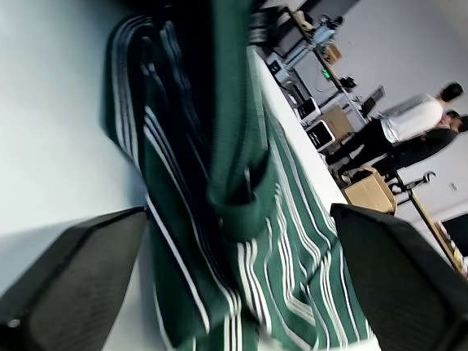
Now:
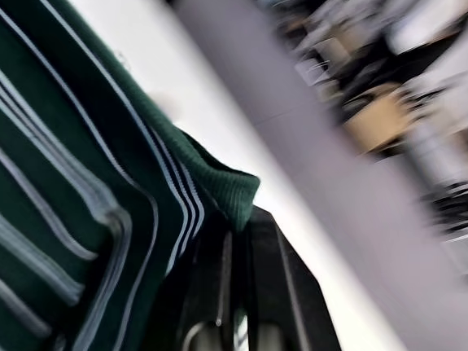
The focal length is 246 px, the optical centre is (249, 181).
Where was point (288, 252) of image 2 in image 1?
on the gripper
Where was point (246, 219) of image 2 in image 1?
on the gripper
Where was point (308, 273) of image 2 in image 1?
on the gripper
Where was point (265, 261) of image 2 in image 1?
on the gripper
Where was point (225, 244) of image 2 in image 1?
on the gripper
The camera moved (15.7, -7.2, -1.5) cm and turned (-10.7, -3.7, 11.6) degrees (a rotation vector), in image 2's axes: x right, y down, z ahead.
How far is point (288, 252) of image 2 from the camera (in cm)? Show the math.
In image 1: it moves with the camera, so can't triangulate
Depth by eye ≈ 6.7 cm
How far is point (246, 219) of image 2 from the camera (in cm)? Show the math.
In image 1: it moves with the camera, so can't triangulate
Depth by eye ≈ 7.2 cm
